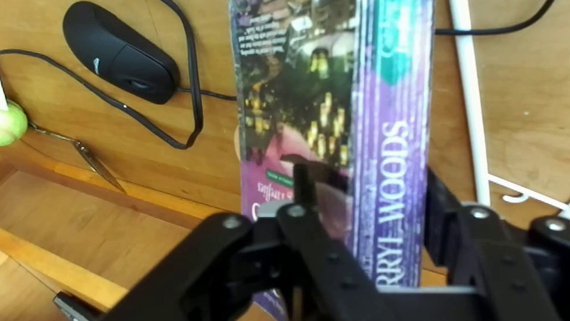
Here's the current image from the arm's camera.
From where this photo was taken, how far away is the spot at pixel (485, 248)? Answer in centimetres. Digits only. 10.2
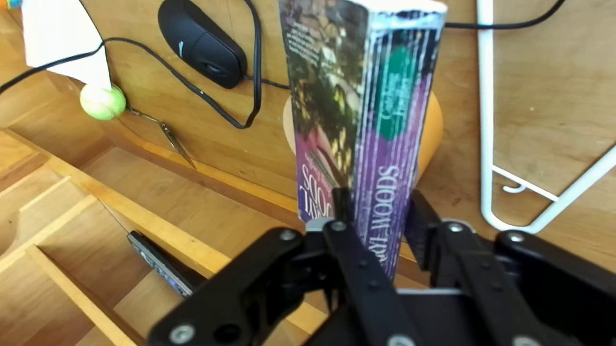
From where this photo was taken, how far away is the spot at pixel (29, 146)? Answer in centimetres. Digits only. 50.0
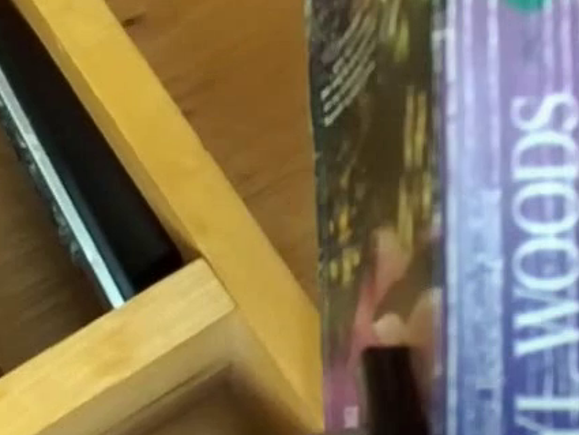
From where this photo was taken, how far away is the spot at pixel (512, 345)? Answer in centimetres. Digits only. 13.2
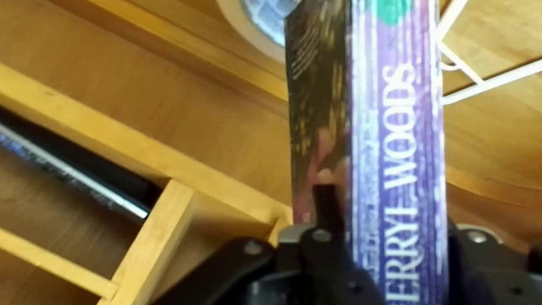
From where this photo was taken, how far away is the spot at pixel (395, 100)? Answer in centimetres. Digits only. 13.7
